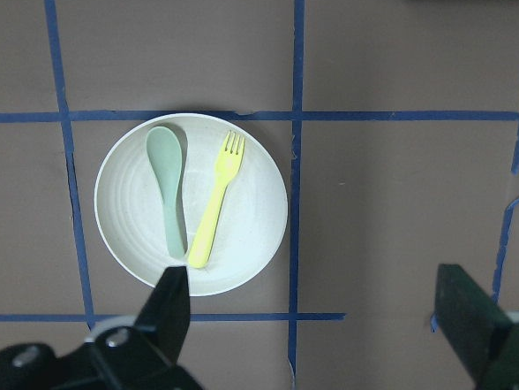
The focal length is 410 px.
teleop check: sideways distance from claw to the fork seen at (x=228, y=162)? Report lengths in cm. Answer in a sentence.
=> The lateral shift required before the jaws line up with the fork seen at (x=228, y=162) is 7.4 cm to the left.
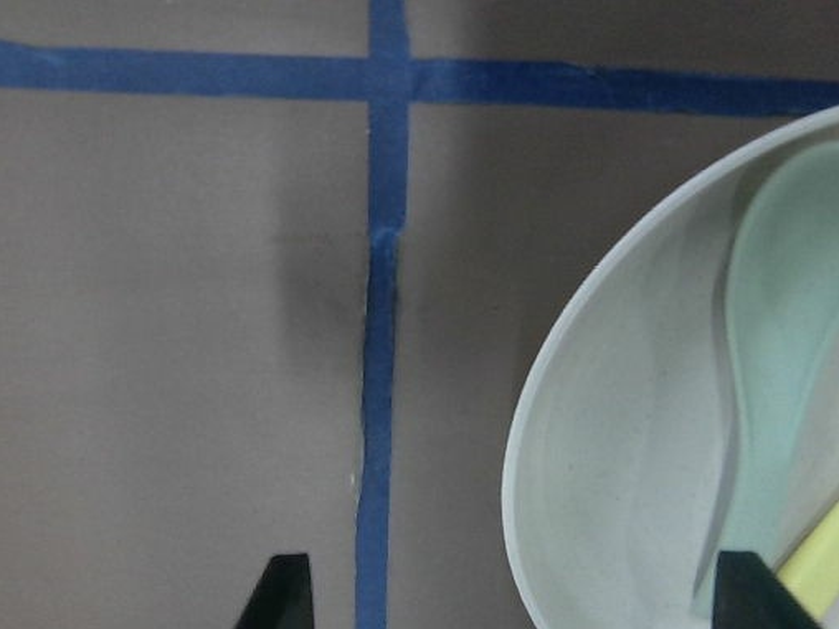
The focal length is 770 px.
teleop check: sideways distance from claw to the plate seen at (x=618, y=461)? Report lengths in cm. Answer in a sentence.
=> The lateral shift required before the jaws line up with the plate seen at (x=618, y=461) is 3.5 cm to the right.
